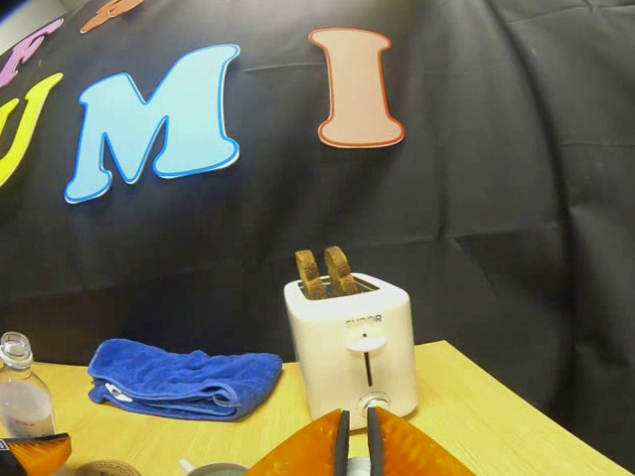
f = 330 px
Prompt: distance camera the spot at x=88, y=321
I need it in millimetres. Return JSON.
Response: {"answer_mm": 456}

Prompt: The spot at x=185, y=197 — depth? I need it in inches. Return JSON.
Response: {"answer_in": 19}

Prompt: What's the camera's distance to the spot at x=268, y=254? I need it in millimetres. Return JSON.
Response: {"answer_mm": 499}

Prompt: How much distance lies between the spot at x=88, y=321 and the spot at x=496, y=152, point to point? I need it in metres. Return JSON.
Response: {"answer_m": 0.82}

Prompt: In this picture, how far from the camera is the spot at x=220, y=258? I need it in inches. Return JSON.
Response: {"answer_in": 19}

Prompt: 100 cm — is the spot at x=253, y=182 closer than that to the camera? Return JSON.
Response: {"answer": true}

